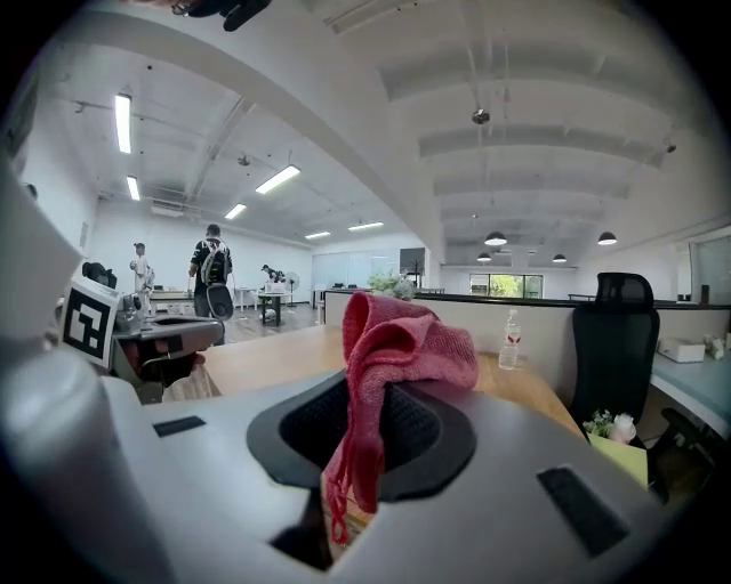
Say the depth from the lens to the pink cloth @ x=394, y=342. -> 0.09 meters
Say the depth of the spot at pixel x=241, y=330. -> 2.97 meters
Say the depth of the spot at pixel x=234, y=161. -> 2.51 meters
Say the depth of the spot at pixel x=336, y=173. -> 3.48 meters
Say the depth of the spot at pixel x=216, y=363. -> 0.46 meters
